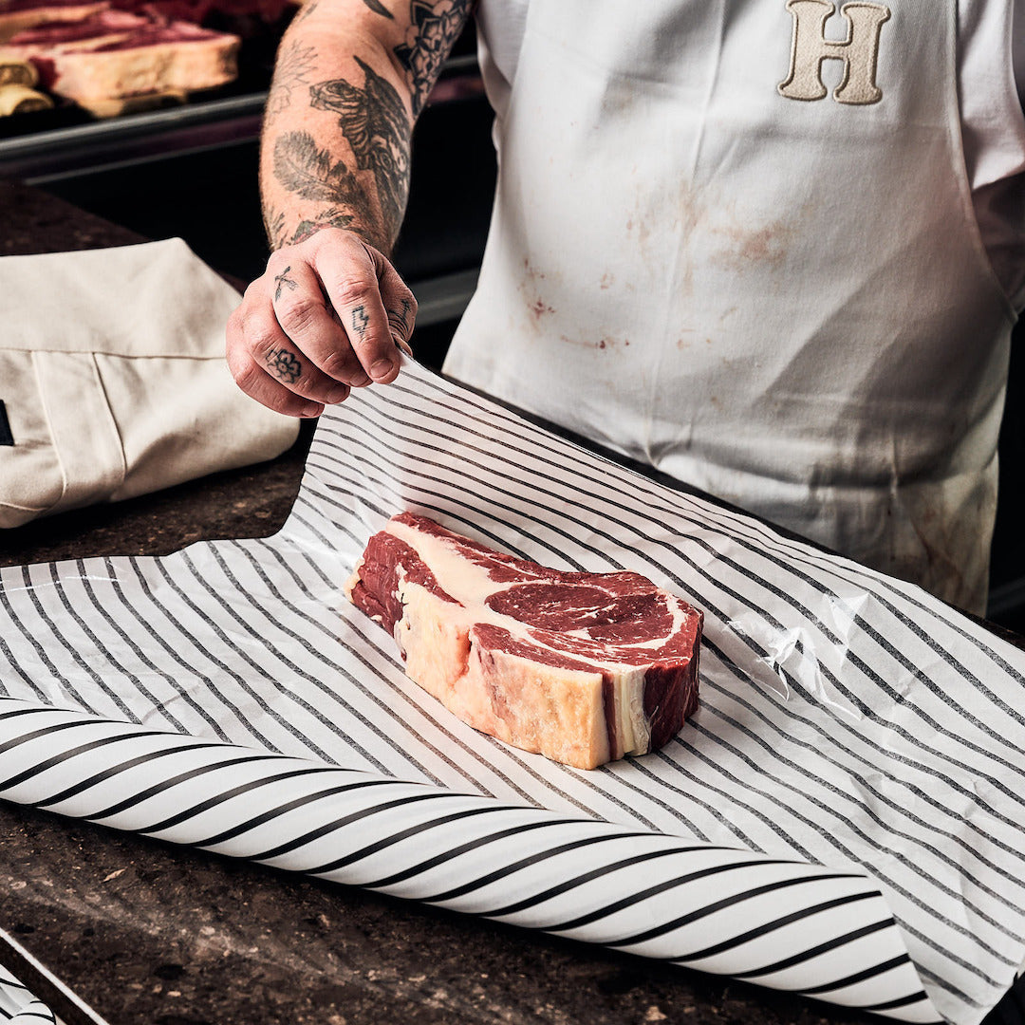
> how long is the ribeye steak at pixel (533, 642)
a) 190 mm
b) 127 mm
a
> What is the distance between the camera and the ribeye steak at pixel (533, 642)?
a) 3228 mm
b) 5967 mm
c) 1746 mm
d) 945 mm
d
